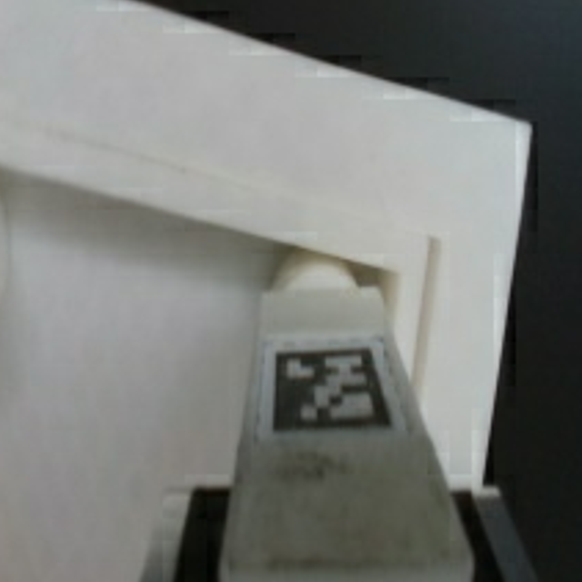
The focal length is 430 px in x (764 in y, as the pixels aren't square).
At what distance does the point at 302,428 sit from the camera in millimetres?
71

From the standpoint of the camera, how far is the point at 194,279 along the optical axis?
5.49 inches

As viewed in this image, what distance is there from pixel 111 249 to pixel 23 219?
27 mm

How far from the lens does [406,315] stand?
0.379ft

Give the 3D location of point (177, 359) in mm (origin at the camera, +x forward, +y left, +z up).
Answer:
(143, 37, -13)

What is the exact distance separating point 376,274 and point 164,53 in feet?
0.211

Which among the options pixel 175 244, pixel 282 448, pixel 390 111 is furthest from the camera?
pixel 175 244

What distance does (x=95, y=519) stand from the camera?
15.0 cm

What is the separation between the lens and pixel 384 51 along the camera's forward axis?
0.439ft

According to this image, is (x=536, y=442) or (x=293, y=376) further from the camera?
(x=536, y=442)

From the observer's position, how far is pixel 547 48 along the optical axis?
0.134m

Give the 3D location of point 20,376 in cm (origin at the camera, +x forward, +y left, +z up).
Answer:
(14.3, 8.7, -1.6)

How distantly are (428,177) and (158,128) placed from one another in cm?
6.8

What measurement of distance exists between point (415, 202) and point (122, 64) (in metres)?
0.075

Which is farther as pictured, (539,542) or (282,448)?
(539,542)

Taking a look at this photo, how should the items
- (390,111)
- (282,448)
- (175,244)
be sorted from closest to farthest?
(282,448)
(390,111)
(175,244)

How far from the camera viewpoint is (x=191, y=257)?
138mm

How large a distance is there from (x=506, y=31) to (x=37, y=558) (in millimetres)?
182

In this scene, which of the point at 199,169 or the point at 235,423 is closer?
the point at 199,169

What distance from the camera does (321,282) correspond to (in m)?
0.117

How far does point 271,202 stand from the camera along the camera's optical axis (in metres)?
0.111

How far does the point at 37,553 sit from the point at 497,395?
16.1cm

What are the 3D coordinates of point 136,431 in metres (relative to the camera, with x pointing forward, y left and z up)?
(0.146, 0.051, -0.026)
